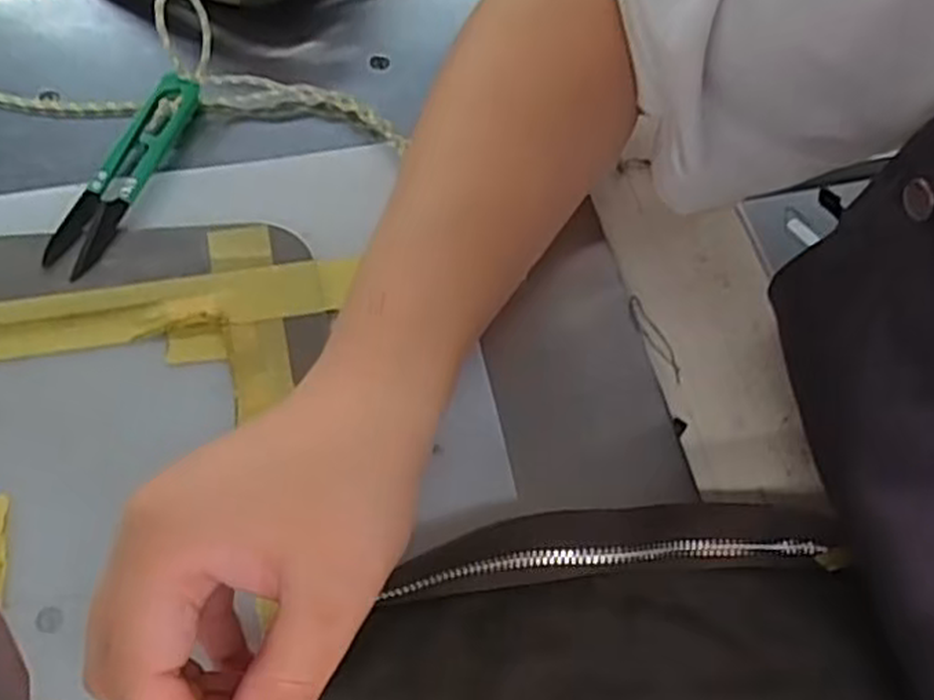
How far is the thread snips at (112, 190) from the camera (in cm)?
34.6
